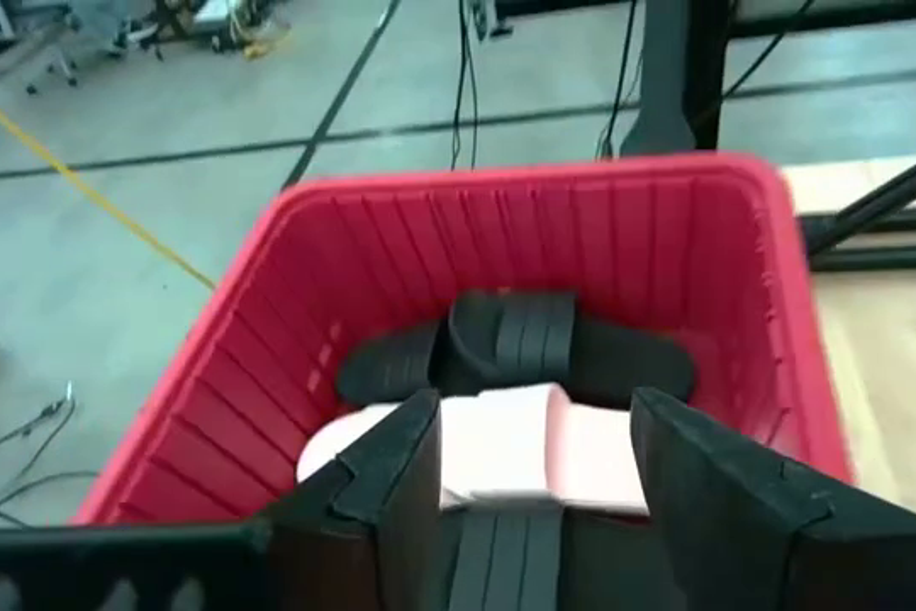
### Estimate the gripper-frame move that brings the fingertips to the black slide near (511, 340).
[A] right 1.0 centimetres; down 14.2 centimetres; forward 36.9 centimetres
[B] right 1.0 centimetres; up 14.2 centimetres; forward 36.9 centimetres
[A] right 1.0 centimetres; down 14.2 centimetres; forward 36.9 centimetres

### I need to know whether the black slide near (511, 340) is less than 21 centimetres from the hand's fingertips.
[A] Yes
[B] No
[B] No

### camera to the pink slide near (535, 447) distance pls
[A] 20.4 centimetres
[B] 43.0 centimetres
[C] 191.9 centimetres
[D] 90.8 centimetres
[B] 43.0 centimetres

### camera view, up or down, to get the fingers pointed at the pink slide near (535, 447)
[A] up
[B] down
[B] down

